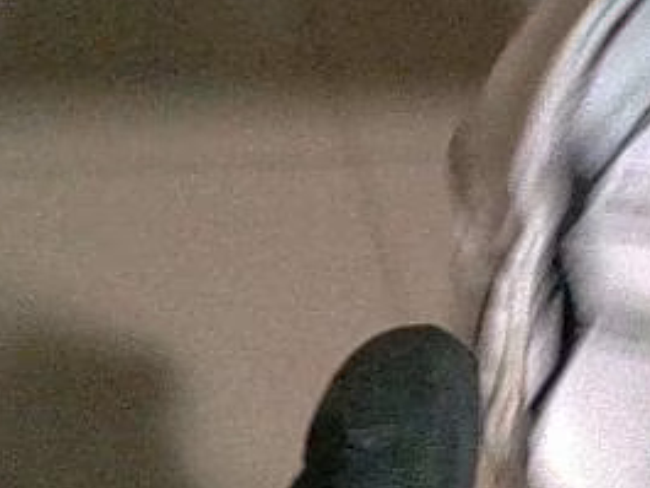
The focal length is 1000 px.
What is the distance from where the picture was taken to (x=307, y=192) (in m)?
0.92

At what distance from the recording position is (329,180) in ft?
3.03

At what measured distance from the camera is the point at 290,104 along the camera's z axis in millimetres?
957

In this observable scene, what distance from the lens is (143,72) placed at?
3.132ft

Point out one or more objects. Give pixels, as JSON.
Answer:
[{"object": "band", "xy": [526, 300]}]

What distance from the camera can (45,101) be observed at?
93.6 cm

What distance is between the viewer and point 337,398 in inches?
3.22

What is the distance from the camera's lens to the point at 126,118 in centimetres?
93.4
